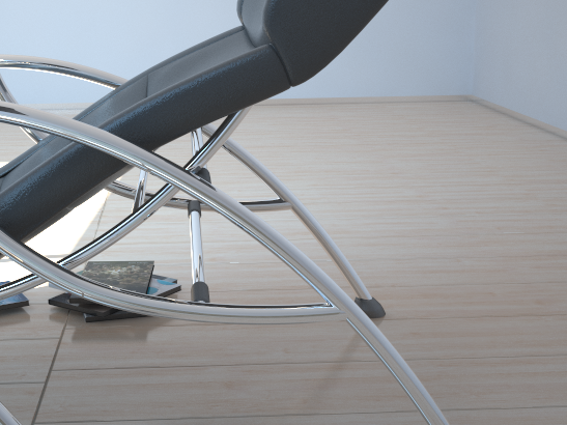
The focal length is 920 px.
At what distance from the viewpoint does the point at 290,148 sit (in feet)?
15.3

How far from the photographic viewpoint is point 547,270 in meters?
2.73

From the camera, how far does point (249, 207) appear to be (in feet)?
7.37

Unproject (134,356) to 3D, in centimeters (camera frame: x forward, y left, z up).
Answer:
(208, 34, -33)

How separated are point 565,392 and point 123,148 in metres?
1.08

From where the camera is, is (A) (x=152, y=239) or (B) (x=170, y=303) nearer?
(B) (x=170, y=303)

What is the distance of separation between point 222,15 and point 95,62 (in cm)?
91

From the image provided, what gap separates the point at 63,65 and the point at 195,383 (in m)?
0.79

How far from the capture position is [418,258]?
283cm

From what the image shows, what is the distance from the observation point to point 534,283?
8.56 ft

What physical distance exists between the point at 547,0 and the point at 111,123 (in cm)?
415

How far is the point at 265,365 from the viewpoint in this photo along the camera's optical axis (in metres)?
2.04

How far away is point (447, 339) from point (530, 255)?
781 mm

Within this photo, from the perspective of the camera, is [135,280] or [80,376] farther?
[135,280]

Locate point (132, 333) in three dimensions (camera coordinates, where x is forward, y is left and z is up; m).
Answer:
(2.21, 0.37, -0.29)

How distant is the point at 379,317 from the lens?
2.34m

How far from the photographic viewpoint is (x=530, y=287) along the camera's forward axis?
2.57 meters

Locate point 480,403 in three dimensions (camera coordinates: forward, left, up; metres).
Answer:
(1.87, -0.39, -0.38)

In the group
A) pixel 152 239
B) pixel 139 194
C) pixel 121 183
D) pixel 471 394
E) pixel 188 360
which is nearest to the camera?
pixel 139 194

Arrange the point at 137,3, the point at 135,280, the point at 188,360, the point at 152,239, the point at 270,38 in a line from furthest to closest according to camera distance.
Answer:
the point at 137,3 → the point at 152,239 → the point at 135,280 → the point at 188,360 → the point at 270,38

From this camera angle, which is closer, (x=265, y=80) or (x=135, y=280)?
(x=265, y=80)

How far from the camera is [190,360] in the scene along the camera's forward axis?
6.76ft

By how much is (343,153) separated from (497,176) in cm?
82
